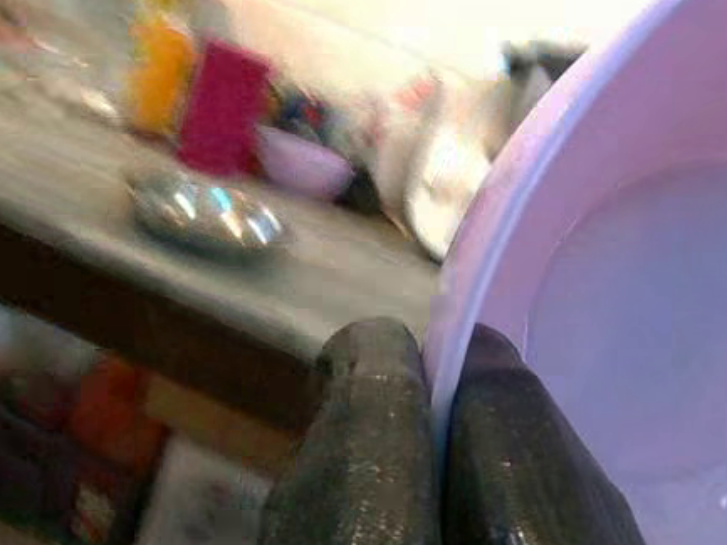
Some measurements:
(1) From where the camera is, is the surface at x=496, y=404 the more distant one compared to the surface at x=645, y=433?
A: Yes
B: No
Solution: B
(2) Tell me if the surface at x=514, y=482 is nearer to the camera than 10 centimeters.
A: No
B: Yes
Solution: B
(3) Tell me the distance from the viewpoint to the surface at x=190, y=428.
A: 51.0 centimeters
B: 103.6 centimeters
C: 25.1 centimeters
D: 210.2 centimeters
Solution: B
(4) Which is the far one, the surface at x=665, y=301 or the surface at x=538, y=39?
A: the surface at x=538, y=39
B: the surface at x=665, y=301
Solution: A
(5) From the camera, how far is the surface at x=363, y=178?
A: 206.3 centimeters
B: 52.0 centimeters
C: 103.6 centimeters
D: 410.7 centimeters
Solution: C
